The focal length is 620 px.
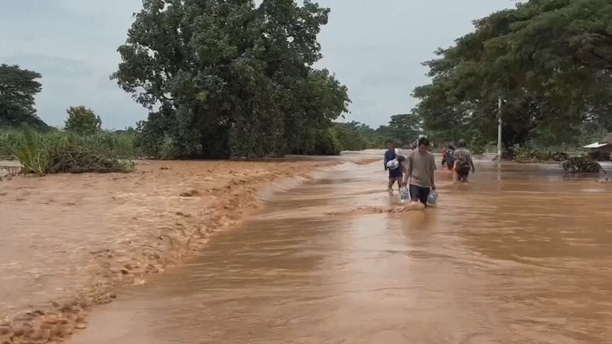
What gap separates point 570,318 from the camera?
464 centimetres

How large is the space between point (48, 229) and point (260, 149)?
90.8ft

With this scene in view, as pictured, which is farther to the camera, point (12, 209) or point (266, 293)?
point (12, 209)

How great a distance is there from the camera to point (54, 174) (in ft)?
69.6

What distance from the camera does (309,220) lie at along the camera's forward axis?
1124 centimetres

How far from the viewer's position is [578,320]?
4.60 metres

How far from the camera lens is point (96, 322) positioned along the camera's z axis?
4909 millimetres

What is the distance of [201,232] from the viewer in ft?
32.4

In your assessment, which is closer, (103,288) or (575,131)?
(103,288)

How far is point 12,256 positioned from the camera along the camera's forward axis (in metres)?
6.83

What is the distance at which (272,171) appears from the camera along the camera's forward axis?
82.1 ft

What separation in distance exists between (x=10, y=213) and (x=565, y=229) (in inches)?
354

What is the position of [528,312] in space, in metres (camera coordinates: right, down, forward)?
(1.70, 1.08, 4.79)

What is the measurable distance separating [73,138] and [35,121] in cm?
3087

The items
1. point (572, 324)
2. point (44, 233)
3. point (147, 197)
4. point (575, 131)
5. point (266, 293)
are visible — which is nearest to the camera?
point (572, 324)

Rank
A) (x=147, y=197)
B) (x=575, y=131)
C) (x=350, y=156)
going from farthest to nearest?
(x=350, y=156) > (x=575, y=131) > (x=147, y=197)

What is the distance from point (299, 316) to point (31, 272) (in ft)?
9.49

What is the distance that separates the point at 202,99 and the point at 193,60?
4231 mm

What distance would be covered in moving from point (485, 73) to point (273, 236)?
1707cm

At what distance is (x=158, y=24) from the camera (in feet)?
120

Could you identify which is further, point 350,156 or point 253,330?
point 350,156

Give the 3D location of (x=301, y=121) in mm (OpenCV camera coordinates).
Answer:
(-302, -3248, 40040)

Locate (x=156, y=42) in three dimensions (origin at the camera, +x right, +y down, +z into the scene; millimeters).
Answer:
(-8783, -7609, 36326)
